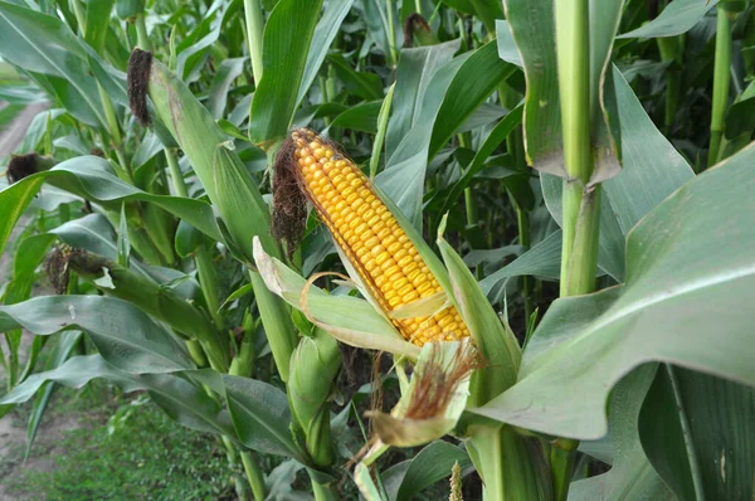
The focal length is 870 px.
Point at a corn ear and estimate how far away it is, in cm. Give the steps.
Position in the image: (223, 190)
Opposite edges: (137, 49), (286, 379)
Apparent span = √((286 - 137)² + (379 - 49)²) = 362 px
True span ≈ 29.3 cm
Depth = focal length · true span / apparent span = 870 · 29.3 / 362 = 70.4 cm
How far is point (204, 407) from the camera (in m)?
0.922
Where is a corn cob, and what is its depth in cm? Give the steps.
Position in the image: (371, 237)
Opposite edges: (296, 131), (444, 340)
Apparent span = √((444 - 296)² + (340 - 131)²) = 256 px
True span ≈ 16.9 cm
Depth = focal length · true span / apparent span = 870 · 16.9 / 256 = 57.4 cm
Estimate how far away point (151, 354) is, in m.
0.851
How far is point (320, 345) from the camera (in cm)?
71.6
